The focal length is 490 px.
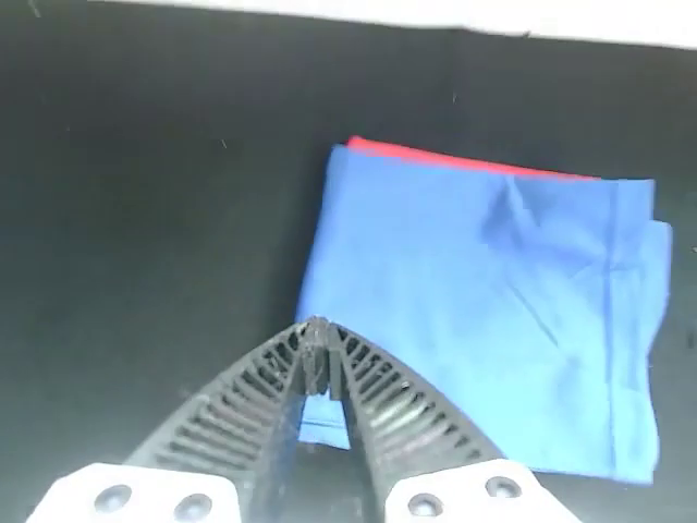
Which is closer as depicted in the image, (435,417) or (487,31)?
(435,417)

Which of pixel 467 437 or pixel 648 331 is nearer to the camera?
pixel 467 437

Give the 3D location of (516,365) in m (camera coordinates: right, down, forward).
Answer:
(0.086, 0.055, 0.247)

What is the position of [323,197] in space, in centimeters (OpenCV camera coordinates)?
(-1.1, -3.2, 27.8)

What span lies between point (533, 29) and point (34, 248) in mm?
342

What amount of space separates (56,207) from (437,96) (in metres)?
0.243

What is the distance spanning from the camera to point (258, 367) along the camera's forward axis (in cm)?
10.7

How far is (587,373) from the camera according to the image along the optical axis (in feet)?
0.797

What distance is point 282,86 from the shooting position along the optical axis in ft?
1.037

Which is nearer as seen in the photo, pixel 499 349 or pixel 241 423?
pixel 241 423

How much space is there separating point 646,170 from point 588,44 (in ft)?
0.304

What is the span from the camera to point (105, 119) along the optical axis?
1.010 feet

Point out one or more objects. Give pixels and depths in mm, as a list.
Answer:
- blue shirt (490,306): 257 mm
- red shirt (436,156): 291 mm

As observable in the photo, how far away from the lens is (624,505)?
10.40 inches

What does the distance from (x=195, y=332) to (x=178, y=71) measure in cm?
16.7

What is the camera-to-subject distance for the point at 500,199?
0.273m

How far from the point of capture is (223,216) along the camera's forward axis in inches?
11.69

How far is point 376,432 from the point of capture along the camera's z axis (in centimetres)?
9.0
